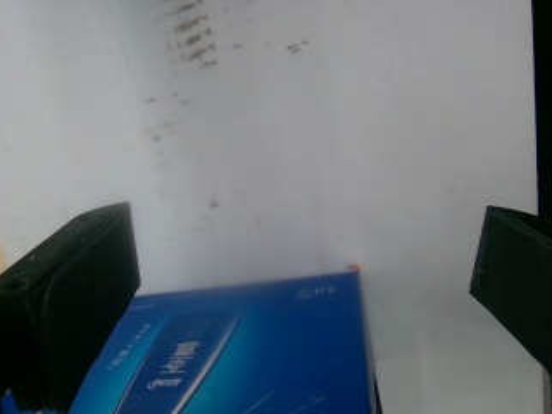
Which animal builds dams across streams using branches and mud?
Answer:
Beavers build dams across streams using branches and mud.
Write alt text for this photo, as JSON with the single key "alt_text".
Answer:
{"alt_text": "View between two dark gripper fingers of a blue printed box on a white surface with brownish marks."}
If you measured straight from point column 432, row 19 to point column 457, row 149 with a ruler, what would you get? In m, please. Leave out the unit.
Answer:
0.096
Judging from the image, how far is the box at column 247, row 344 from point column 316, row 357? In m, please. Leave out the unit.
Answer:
0.052
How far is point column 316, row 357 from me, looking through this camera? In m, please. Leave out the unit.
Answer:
0.231
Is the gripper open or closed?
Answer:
The gripper is open, with a wide gap between its two fingers.
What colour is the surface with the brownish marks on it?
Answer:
It is white, looking slightly grey in this light.
